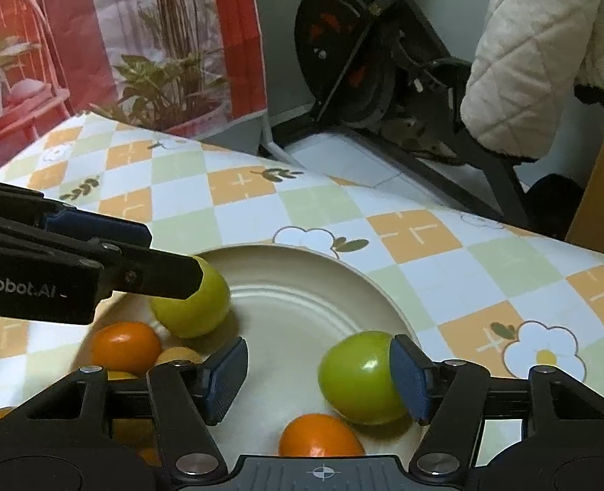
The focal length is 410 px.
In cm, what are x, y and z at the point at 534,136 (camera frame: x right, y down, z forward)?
(35.2, -16.7, 53.5)

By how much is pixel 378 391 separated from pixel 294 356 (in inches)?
2.72

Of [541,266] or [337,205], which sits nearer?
[541,266]

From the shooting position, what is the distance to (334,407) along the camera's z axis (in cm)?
18.1

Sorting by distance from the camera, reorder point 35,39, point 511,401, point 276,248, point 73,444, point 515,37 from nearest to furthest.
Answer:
point 73,444, point 511,401, point 276,248, point 515,37, point 35,39

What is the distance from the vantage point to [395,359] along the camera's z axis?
128 millimetres

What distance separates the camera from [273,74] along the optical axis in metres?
1.349

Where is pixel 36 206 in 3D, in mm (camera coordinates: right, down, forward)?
(-127, -19, 166)

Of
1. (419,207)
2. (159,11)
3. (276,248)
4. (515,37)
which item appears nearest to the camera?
(276,248)

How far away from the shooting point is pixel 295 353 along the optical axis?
0.743ft

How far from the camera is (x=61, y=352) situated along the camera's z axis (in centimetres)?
24.5

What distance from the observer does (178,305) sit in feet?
0.703

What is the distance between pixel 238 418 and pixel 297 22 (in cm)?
128.2

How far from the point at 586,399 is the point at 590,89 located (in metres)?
0.591

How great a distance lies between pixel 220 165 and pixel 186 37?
668 mm

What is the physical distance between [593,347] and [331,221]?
21.3cm

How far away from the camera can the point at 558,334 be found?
0.219 m

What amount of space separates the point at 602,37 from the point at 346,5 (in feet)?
2.398

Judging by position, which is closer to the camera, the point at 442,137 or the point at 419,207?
the point at 419,207

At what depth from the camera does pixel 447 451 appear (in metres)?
0.060

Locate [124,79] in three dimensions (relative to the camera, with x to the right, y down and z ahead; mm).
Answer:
(-423, -392, 850)

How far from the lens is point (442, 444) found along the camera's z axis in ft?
0.204

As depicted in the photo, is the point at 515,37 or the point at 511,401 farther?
the point at 515,37
